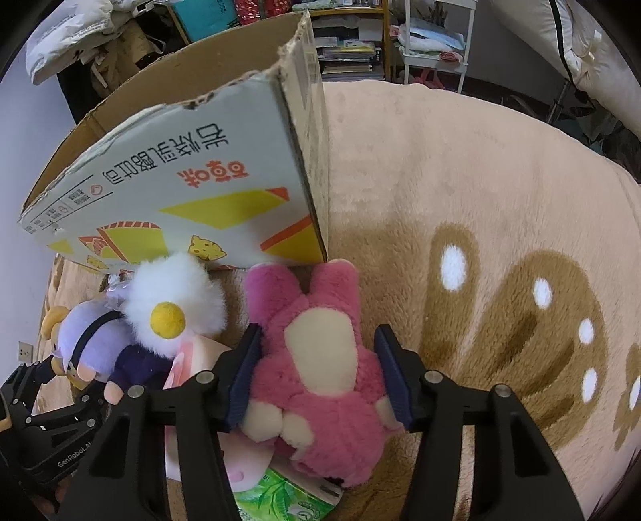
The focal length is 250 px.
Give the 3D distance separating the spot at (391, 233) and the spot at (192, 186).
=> It's about 11.7 cm.
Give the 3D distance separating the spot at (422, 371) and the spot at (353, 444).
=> It's about 3.7 cm.
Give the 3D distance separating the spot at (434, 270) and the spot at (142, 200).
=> It's about 15.9 cm.
